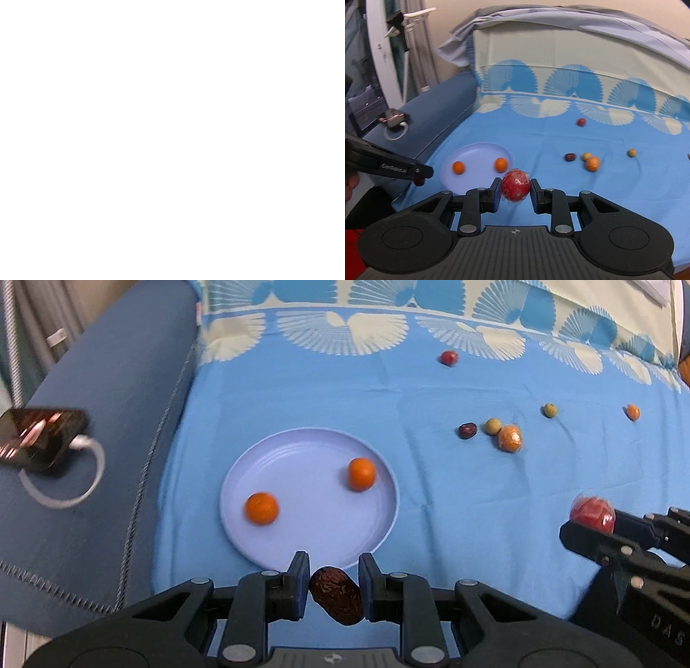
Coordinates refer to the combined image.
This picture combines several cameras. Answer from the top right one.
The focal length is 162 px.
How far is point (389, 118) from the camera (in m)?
0.384
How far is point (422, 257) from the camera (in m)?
0.036
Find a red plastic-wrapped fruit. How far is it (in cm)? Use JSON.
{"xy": [515, 188], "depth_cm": 12.7}
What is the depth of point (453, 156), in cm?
45.3
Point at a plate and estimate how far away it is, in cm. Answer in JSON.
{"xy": [474, 151], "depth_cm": 48.1}
